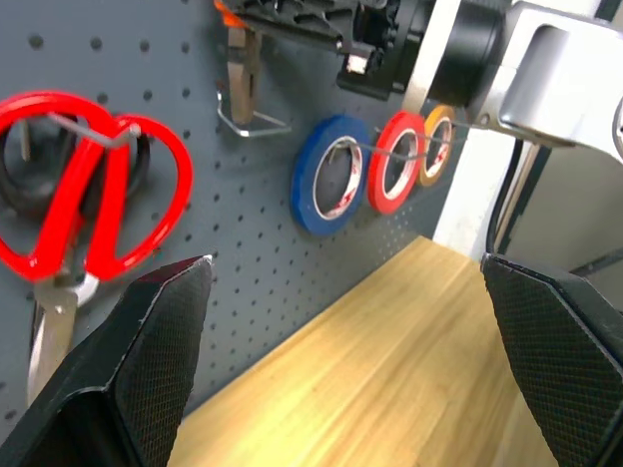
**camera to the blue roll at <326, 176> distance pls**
35.6 centimetres

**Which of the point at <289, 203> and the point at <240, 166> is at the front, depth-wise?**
the point at <240, 166>

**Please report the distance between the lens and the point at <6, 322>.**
19.6 centimetres

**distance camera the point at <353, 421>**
34.6 centimetres

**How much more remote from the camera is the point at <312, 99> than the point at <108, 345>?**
24.0 centimetres

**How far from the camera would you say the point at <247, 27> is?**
20.1 centimetres

